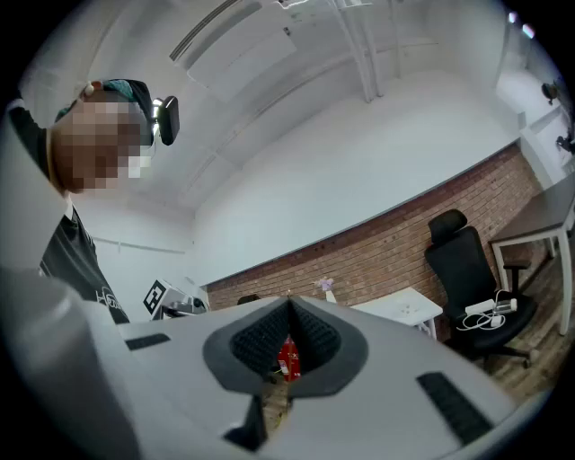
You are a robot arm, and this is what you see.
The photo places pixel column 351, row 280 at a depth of 3.8 ft.
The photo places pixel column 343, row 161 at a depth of 4.3 ft.
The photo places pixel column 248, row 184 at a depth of 6.6 ft.
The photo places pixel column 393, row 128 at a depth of 3.4 ft.
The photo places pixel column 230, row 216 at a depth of 6.9 ft.
